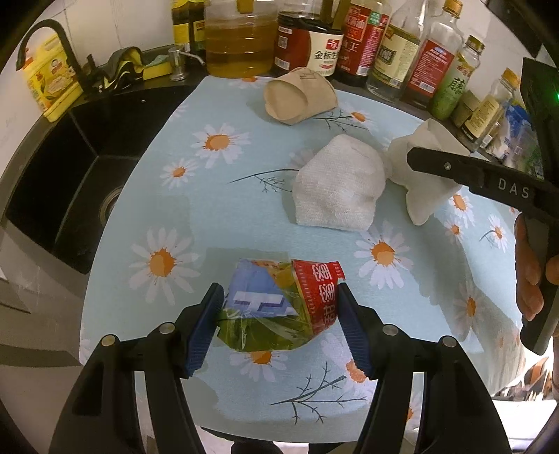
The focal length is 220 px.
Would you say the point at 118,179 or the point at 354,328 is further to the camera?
the point at 118,179

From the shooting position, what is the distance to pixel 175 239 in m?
0.16

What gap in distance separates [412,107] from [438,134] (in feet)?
0.80

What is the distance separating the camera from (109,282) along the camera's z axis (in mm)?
139

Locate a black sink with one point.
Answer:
(63, 182)

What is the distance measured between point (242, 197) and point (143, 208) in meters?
0.10

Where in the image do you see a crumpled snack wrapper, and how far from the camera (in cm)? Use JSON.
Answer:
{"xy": [280, 307], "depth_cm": 9.8}

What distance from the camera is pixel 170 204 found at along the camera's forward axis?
173 millimetres

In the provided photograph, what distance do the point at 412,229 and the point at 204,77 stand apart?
0.36m

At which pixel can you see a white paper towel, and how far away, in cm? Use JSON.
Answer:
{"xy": [339, 189], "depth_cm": 15.1}

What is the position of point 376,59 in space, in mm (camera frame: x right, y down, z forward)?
(150, -275, 233)

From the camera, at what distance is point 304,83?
0.18m

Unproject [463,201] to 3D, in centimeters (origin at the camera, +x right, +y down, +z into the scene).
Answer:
(24.4, -4.3, 21.0)

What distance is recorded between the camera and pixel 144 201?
0.17 meters

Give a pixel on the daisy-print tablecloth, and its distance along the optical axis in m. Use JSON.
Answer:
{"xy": [217, 224], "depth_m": 0.169}

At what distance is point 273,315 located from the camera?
0.317 ft

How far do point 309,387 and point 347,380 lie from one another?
0.03 meters

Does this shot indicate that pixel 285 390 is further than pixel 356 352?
Yes

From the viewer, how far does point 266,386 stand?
0.407 ft

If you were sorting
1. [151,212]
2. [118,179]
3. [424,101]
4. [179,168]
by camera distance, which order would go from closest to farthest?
[151,212] < [179,168] < [424,101] < [118,179]

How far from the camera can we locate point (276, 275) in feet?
0.35
